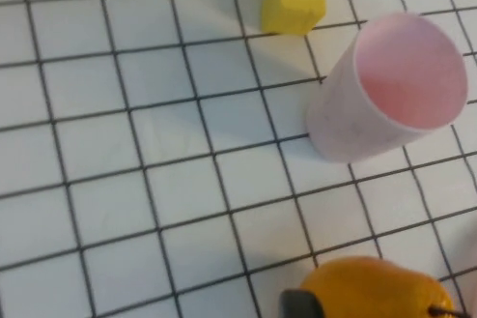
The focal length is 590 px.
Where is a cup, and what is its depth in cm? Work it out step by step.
Position in the image: (397, 86)
Edges: (307, 118), (458, 50)
Size in the image = √((458 − 307)² + (118 − 50)²) = 166 px
Real size ≈ 10.9 cm
Distance from the camera = focal length × real size ÷ size in the image = 590 × 10.9 ÷ 166 = 38.7 cm
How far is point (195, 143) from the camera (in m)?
0.420
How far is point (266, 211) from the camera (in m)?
0.417
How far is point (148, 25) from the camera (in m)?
0.441
